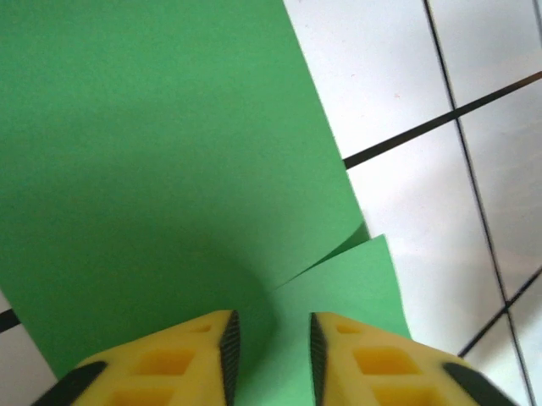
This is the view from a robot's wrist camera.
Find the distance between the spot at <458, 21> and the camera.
about 6.1 inches
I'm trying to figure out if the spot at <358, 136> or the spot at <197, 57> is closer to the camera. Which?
the spot at <197, 57>
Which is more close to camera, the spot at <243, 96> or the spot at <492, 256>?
the spot at <243, 96>
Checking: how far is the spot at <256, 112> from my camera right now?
about 4.0 inches
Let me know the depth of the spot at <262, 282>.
about 4.0 inches
